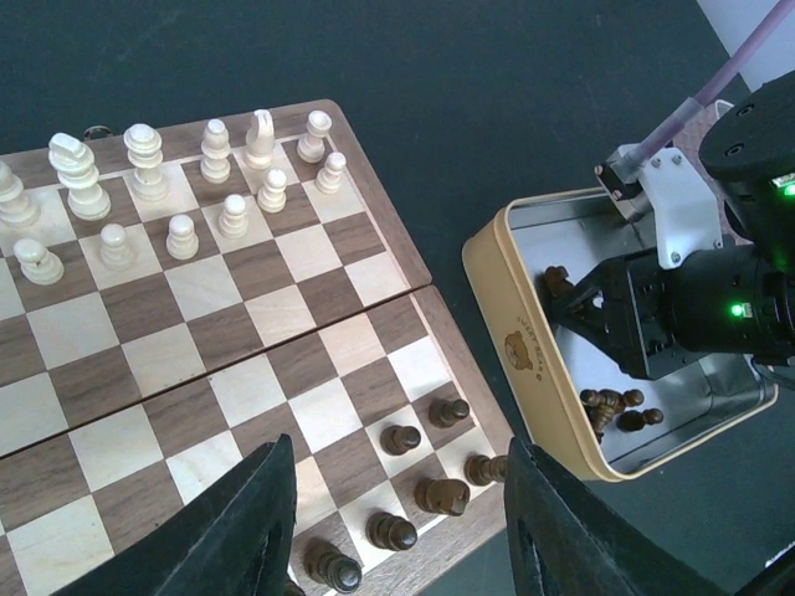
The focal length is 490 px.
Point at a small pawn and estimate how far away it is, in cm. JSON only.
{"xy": [42, 267], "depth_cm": 21.9}
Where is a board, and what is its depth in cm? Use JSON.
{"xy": [95, 342], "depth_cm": 22.7}
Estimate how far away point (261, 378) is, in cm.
24.9
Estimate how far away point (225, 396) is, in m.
0.240
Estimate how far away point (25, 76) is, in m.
0.284
